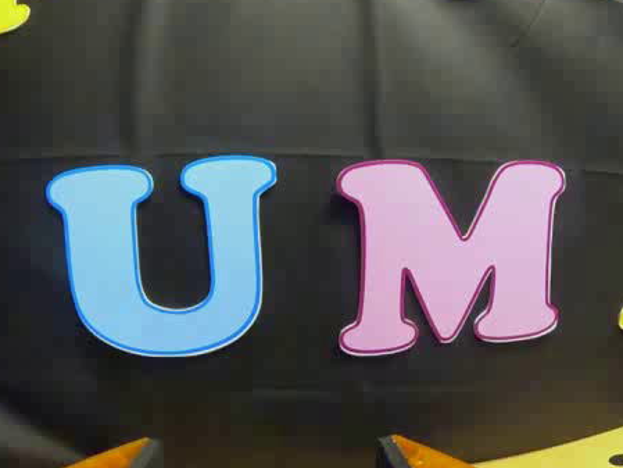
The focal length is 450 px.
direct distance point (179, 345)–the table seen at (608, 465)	81.1 centimetres.
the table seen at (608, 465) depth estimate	57.9 centimetres.
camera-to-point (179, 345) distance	60.1 centimetres.
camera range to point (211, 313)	60.2 centimetres.
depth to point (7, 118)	55.6 centimetres.
